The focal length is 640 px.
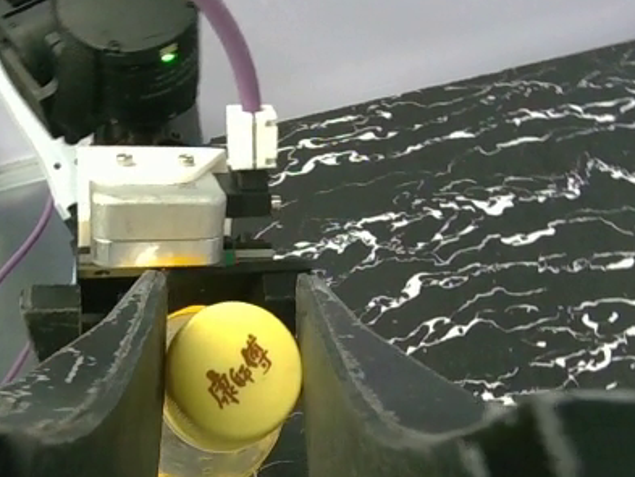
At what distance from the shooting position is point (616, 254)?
0.622 m

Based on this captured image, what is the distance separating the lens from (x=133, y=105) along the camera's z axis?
0.254m

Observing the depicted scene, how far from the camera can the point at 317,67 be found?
0.846 metres

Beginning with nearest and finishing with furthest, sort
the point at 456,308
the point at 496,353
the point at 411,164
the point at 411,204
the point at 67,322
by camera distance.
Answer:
1. the point at 67,322
2. the point at 496,353
3. the point at 456,308
4. the point at 411,204
5. the point at 411,164

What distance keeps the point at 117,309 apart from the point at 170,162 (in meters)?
0.095

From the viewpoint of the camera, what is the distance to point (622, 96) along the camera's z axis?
789mm

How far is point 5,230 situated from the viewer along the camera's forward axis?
2.458ft

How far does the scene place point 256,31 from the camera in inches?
31.34

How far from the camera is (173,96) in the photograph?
0.261 meters

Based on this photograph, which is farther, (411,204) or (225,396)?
(411,204)

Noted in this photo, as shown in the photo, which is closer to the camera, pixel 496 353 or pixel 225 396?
pixel 225 396

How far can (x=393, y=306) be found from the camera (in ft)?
1.999

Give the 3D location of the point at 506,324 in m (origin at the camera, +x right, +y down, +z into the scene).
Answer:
(0.165, 0.075, 0.582)

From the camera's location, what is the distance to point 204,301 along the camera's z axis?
10.16 inches

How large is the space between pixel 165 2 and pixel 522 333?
17.50 inches

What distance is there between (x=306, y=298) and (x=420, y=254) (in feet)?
1.733

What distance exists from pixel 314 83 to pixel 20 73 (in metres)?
0.591

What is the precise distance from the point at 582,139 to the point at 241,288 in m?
0.598

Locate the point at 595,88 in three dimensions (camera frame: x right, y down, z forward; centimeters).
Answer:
(33.9, -18.5, 80.6)

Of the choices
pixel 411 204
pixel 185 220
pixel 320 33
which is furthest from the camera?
pixel 320 33

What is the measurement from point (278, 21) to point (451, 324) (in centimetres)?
44.0

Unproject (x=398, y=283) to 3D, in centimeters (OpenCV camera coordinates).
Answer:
(7.7, 4.3, 62.8)

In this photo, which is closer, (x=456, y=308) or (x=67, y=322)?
(x=67, y=322)
